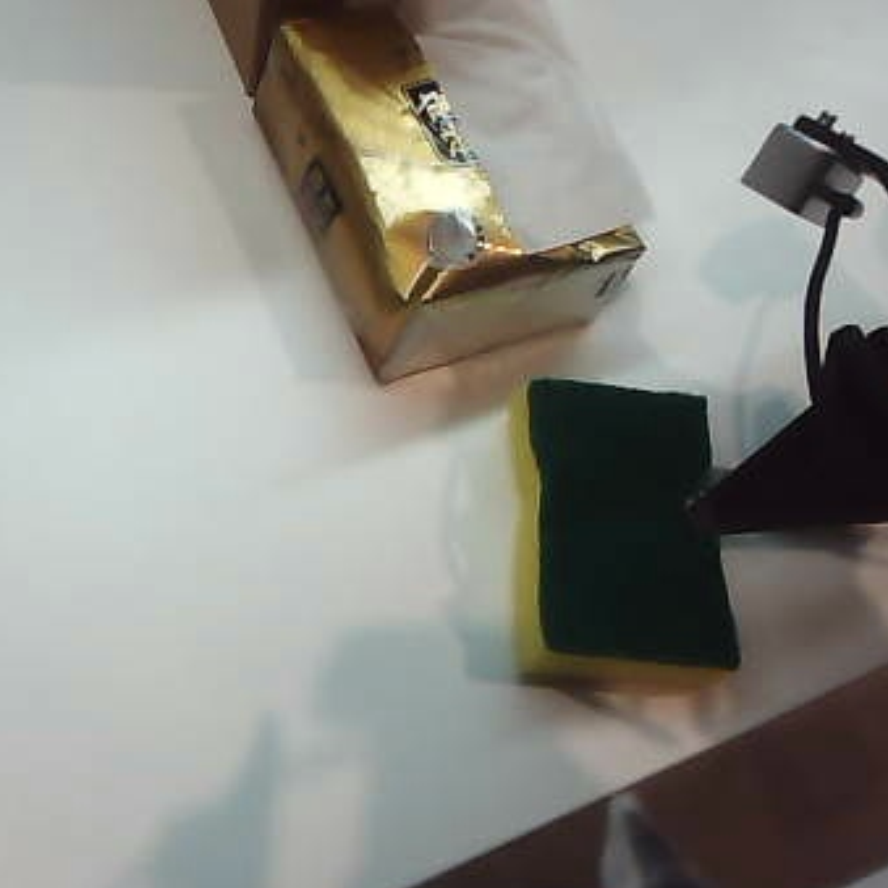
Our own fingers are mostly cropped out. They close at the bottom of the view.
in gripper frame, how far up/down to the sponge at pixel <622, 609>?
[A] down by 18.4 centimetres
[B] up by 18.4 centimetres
A
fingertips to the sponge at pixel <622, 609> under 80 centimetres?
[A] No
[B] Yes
B
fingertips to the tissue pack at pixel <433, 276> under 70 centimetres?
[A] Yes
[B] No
A
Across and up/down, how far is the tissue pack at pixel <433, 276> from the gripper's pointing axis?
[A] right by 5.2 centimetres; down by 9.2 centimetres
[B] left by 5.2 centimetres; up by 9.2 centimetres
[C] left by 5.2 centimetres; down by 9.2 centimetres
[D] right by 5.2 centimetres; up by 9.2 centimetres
A
